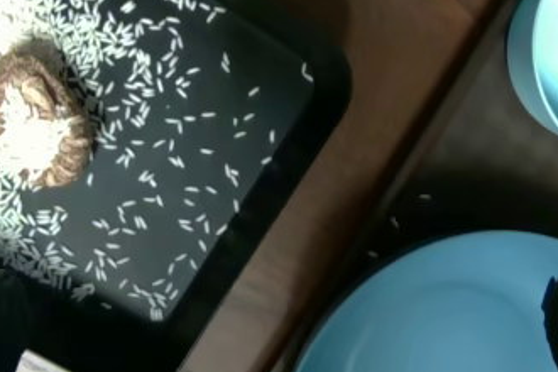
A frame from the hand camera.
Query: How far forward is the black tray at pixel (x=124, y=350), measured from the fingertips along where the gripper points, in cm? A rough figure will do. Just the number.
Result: 12
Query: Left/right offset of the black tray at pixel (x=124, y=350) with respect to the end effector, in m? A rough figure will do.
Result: left 0.08
